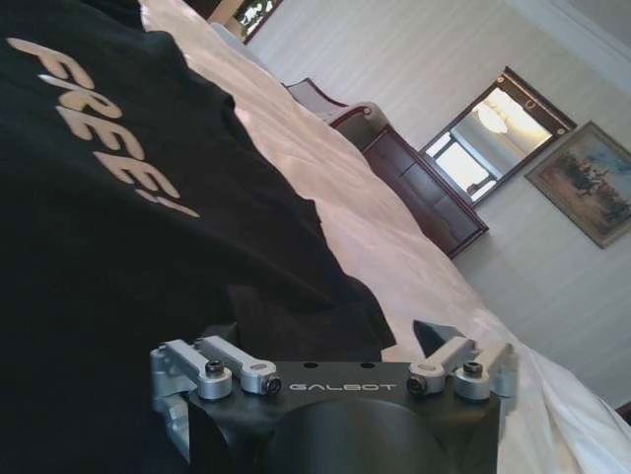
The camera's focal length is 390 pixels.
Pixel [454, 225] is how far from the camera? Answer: 2801 mm
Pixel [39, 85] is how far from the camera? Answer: 244 mm
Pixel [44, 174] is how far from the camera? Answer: 176 mm
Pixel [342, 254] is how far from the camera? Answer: 457 mm
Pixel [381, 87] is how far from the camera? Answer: 3524 mm
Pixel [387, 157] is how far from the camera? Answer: 3033 mm
